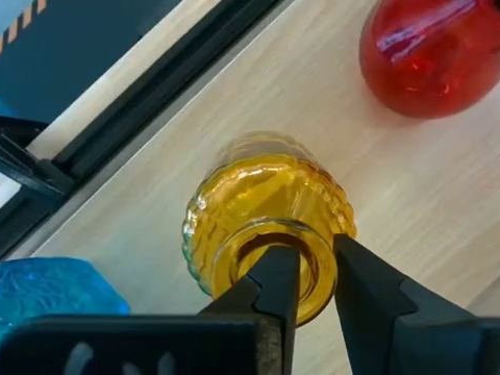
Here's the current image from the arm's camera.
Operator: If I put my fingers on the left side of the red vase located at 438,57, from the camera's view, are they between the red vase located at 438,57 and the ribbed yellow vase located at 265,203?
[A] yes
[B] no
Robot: [A] yes
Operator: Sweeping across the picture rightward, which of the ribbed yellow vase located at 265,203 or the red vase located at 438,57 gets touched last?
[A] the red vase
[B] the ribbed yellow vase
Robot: [A] the red vase
